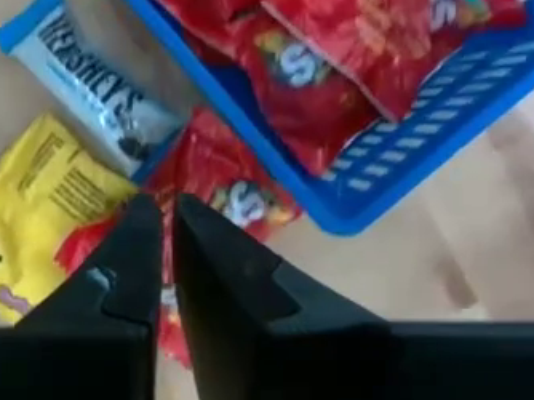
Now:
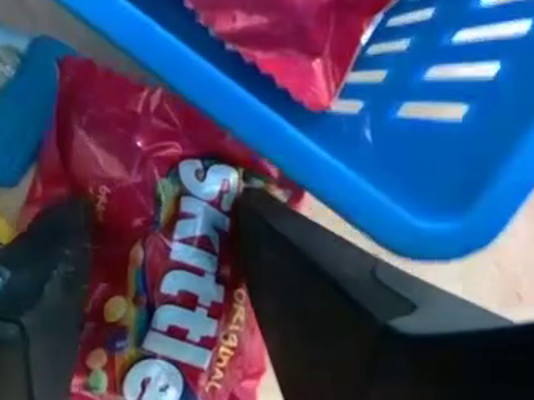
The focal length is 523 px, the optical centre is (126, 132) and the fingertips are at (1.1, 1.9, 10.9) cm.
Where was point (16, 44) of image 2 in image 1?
[173, 123]
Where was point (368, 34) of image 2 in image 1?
[349, 142]
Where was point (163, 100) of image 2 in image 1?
[237, 147]
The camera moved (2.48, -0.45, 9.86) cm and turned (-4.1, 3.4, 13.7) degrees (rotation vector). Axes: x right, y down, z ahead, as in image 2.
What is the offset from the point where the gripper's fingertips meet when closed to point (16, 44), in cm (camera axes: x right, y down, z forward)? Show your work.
Same point in image 1: (173, 123)
Lens distortion: small
With the camera's turn undone = (173, 123) rotated by (4.1, -3.4, -13.7) degrees = (134, 79)
Shift in x = 134 - 16 = 118 px
Pixels from centre = 134 - 126 = 8 px
Depth = (focal length × move right - pixels from centre × move ahead) / shift = (523 × 2.48 - 8 × 9.86) / 118 = (1297.04 - 78.88) / 118 = 1218.16 / 118 = 10.3 cm
Right of the camera = (x - centre x) × depth / focal length = (16 - 126) × 10.3 / 523 = -2.2 cm
Down from the camera = (y - centre y) × depth / focal length = (44 - 132) × 10.3 / 523 = -1.7 cm
Offset = (right, down, depth) - fingertips = (-2.2, -1.7, 10.3) - (1.1, 1.9, 10.9) = (-3.3, -3.6, -0.6) cm
Between the fingers? no
